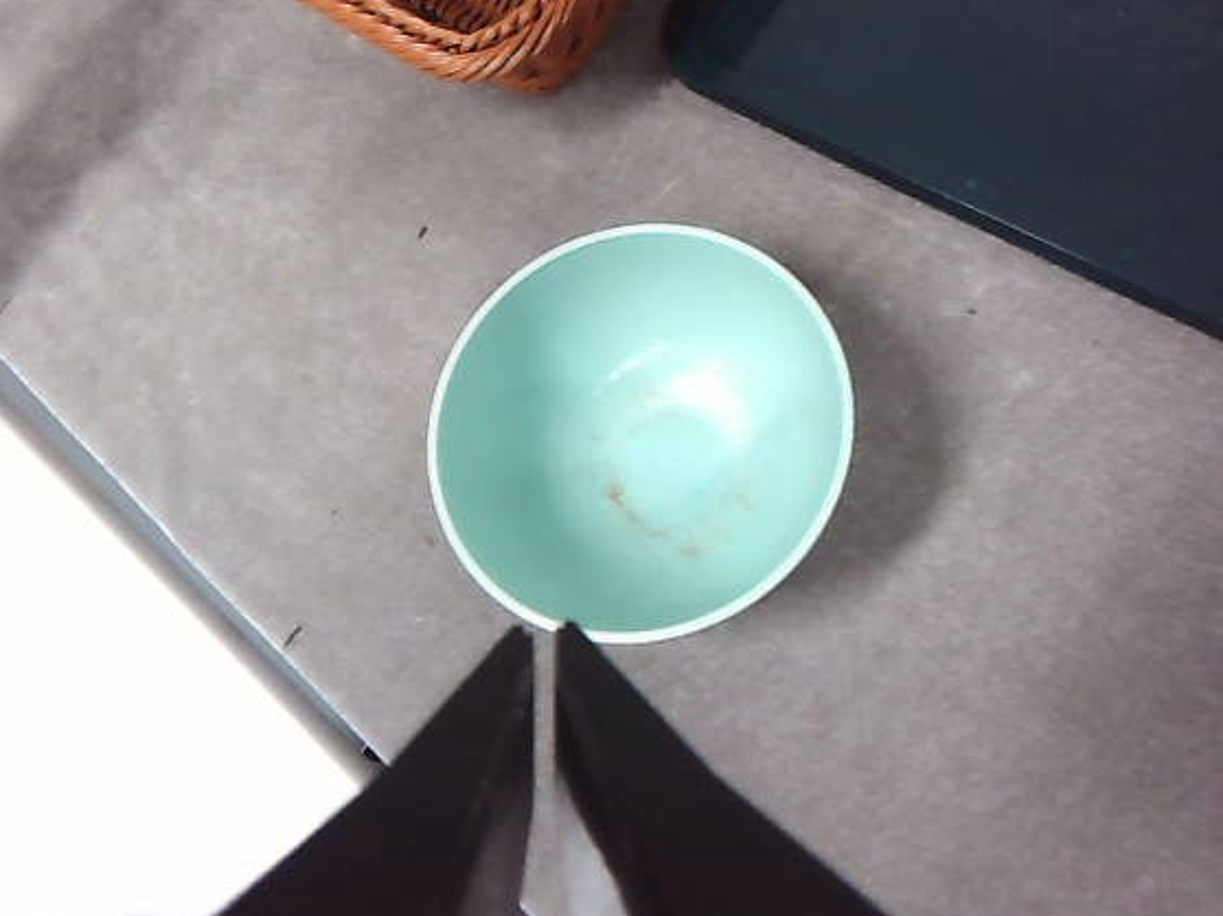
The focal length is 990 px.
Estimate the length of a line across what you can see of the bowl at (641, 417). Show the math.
True span ≈ 11.8 cm
Edge pixels: (428, 432), (851, 432)
Apparent span = 851 - 428 = 423 px
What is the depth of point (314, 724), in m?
0.341
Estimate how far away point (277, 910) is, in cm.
6.8
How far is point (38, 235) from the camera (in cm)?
45.4
